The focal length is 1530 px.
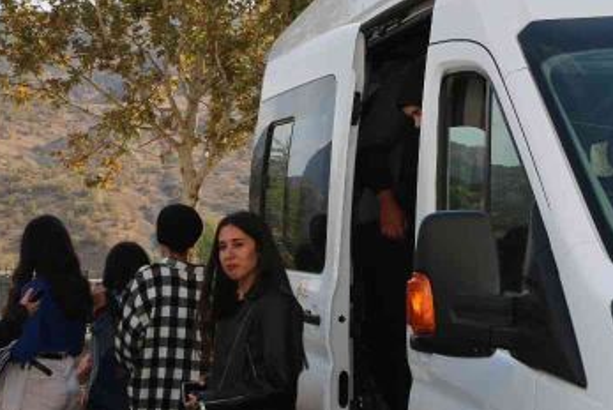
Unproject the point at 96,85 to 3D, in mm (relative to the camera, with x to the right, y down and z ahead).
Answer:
(-2868, -1628, 20929)

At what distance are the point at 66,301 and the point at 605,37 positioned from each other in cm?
365

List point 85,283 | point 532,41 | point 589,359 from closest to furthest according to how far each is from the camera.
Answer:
point 589,359 < point 532,41 < point 85,283

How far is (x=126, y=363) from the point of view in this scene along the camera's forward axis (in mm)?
7060

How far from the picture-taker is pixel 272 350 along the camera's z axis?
581cm

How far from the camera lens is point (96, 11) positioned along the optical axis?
20.8m

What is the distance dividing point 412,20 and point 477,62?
4.11 ft

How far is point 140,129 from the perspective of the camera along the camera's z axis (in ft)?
70.3

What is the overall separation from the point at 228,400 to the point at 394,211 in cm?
140

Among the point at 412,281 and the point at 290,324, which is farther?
the point at 290,324

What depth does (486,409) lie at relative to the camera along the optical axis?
178 inches

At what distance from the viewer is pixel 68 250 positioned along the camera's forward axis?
7.41m

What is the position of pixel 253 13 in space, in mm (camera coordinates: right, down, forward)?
(-716, -2590, 20696)

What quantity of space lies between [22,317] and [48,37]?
1379 cm

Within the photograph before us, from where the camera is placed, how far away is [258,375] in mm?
5815

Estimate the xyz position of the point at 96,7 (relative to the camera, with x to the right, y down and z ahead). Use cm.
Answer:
(-285, -267, 2076)

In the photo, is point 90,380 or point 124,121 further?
point 124,121

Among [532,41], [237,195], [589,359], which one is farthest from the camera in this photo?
[237,195]

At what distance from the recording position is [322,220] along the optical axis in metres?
6.79

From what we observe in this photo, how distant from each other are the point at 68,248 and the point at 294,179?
3.83 feet

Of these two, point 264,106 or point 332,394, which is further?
point 264,106

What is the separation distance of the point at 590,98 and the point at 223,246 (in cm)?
205

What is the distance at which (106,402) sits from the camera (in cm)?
779
